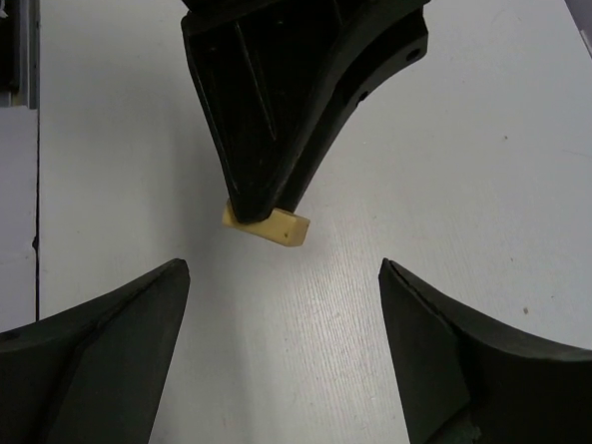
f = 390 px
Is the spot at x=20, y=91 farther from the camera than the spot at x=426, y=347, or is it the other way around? the spot at x=20, y=91
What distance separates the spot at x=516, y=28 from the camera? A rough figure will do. 53 cm
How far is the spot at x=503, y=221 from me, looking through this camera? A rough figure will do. 44 cm
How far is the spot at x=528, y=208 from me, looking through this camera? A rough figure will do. 45 cm
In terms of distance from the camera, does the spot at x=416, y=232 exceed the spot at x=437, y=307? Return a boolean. true
